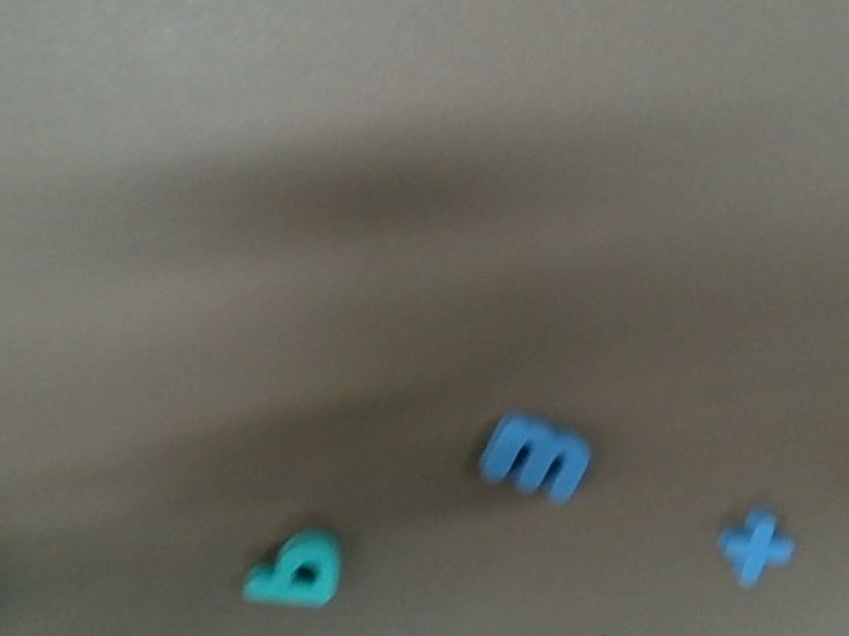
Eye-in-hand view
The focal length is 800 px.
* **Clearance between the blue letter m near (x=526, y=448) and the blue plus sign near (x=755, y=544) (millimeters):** 70
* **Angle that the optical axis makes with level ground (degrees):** 71
